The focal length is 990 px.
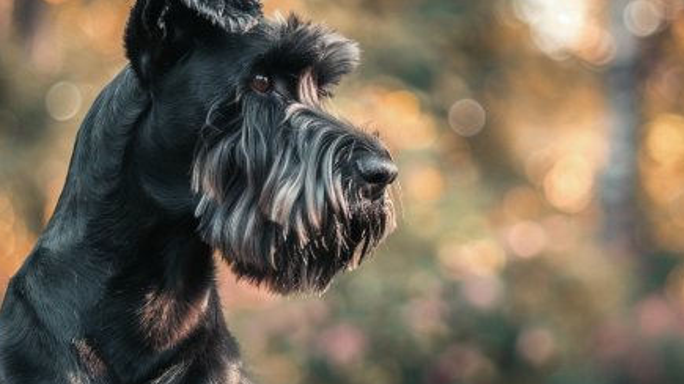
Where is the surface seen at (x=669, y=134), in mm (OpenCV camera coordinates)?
(9698, -1705, 28857)

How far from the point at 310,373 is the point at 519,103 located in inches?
423

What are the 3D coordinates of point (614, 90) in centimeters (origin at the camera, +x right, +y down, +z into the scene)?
(478, -178, 1716)

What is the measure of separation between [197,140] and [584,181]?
110 feet

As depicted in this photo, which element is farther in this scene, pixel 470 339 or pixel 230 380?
pixel 470 339

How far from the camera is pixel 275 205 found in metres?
3.00

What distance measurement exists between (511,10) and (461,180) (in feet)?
20.2

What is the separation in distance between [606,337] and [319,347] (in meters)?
3.97

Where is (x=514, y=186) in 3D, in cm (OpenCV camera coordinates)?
(395, -13, 2244)

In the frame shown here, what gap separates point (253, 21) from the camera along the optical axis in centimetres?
299

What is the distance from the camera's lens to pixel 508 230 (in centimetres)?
1602

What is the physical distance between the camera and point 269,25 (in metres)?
3.09

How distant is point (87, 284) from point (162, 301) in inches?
8.6

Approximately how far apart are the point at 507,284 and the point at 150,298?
1144 centimetres

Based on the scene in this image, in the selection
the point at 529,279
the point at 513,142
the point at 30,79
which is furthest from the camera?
the point at 513,142

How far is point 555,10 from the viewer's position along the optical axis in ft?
77.1

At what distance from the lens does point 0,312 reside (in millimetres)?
3035

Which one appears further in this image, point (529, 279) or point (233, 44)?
point (529, 279)

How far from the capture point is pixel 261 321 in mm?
13953

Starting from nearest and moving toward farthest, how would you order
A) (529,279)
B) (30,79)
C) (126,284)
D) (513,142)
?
(126,284), (30,79), (529,279), (513,142)

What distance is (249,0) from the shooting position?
3065 mm

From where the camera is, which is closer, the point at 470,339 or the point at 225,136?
the point at 225,136

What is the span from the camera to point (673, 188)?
3178cm
